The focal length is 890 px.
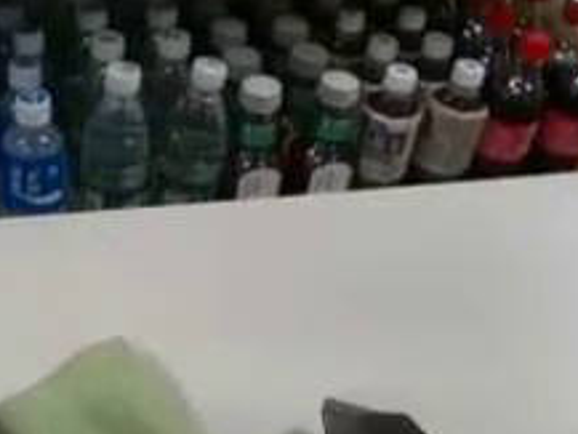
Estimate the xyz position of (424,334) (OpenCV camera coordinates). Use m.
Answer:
(0.038, 0.035, 0.269)

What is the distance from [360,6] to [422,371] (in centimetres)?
81.8

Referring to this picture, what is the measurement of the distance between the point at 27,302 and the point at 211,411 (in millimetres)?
64

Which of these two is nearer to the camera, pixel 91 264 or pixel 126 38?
pixel 91 264

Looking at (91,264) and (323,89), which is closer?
(91,264)

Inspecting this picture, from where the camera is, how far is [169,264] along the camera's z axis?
0.27 meters

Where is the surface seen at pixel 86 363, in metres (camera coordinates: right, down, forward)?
(-0.053, 0.039, 0.227)

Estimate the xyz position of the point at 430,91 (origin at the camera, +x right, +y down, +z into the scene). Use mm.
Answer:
(135, -124, 920)

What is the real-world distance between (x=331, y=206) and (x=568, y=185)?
96 mm

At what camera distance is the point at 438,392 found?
25.0cm

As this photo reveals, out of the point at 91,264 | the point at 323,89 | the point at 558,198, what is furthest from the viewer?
the point at 323,89

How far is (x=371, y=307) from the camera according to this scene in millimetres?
274

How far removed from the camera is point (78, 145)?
819 mm

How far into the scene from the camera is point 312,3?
3.328 feet

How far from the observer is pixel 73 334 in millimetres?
240

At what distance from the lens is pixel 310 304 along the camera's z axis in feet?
0.89

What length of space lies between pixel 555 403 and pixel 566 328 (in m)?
0.03

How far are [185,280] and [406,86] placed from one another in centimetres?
63.8

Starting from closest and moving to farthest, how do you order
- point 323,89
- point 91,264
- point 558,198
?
point 91,264 → point 558,198 → point 323,89

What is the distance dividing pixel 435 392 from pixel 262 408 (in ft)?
0.16

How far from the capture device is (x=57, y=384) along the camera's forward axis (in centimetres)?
22.0

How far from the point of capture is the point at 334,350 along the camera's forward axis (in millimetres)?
256
